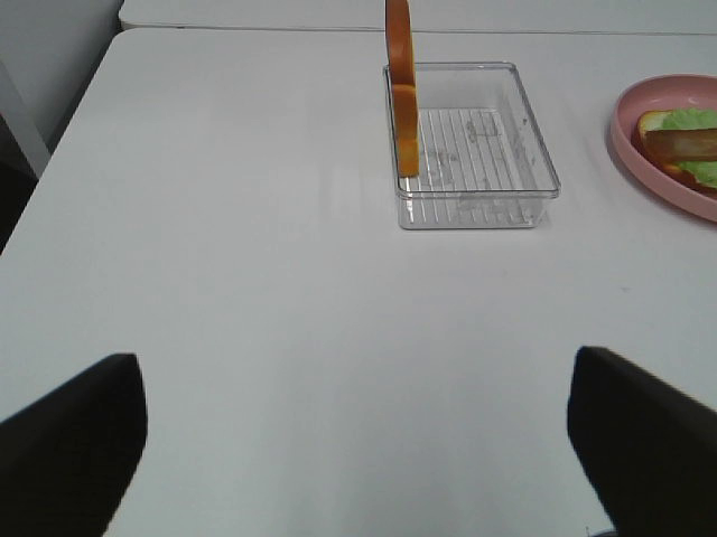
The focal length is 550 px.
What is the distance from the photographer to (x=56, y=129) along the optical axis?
60.7cm

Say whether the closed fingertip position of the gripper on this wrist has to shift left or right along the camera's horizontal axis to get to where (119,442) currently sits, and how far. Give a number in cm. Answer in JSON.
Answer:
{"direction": "left", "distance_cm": 4.6}

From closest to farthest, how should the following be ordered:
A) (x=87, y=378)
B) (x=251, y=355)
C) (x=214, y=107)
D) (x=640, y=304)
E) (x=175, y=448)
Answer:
(x=87, y=378)
(x=175, y=448)
(x=251, y=355)
(x=640, y=304)
(x=214, y=107)

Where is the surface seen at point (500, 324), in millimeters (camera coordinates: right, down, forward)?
(108, 61, 416)

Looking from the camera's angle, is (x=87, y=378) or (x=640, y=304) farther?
(x=640, y=304)

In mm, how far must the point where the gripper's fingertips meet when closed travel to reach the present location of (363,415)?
260

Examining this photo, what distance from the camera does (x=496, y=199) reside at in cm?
45.3

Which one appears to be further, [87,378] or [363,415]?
[363,415]

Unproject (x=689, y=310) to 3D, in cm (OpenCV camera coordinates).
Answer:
(25.4, 5.1, 42.6)

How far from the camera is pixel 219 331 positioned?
0.409m

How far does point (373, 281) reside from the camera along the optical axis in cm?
44.1

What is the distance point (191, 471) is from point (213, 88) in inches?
16.32

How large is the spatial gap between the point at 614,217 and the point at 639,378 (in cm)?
42.9

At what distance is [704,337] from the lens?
411mm

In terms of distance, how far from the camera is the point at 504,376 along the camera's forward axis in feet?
1.273

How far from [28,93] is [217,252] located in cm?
28.5

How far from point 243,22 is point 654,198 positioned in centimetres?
51.7

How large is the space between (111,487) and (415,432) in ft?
0.919

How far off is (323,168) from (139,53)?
0.987 ft

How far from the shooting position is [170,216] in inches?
19.08

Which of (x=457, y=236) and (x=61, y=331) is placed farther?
(x=457, y=236)

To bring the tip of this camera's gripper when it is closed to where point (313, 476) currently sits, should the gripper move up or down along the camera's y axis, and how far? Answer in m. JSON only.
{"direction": "down", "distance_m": 0.111}

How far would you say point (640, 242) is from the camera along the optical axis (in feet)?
1.546

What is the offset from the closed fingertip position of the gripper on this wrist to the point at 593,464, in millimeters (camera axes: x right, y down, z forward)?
(47, 12, -9)

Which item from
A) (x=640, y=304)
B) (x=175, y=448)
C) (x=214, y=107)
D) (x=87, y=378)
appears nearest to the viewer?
(x=87, y=378)

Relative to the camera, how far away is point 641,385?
0.322ft

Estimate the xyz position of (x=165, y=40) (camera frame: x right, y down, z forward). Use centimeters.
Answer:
(-23.1, -24.7, 67.6)
